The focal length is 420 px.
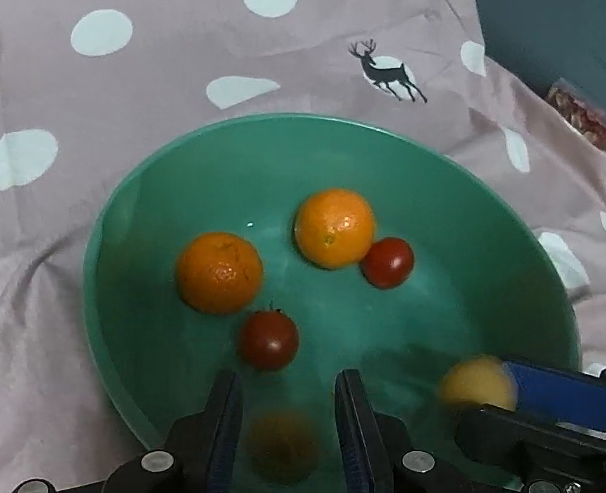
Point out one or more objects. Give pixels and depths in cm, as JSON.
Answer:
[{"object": "blurred brown round fruit", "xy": [282, 446], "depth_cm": 15.6}, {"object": "teal round plastic bowl", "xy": [466, 285], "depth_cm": 23.3}, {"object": "pink dotted cloth", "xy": [57, 114], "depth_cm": 30.0}]

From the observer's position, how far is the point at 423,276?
0.25m

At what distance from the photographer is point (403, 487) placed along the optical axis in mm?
70

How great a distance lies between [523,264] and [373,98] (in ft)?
0.93

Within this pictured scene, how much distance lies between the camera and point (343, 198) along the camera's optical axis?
23.4cm

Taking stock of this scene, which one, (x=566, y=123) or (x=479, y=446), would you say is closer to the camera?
(x=479, y=446)

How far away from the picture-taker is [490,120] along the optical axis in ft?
1.58

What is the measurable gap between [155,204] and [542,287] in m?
0.19

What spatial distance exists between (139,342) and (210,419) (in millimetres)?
91

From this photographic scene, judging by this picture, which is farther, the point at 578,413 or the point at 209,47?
the point at 209,47

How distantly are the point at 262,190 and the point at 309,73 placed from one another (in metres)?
0.24

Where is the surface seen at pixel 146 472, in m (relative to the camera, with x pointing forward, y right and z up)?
(0.070, -0.031, -0.044)

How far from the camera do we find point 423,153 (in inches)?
8.93

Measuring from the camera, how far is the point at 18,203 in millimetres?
235

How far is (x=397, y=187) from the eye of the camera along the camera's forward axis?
0.798ft

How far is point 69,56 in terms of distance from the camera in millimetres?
350

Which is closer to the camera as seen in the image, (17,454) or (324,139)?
(17,454)

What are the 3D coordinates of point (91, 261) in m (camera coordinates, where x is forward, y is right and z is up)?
(0.135, -0.074, -0.004)
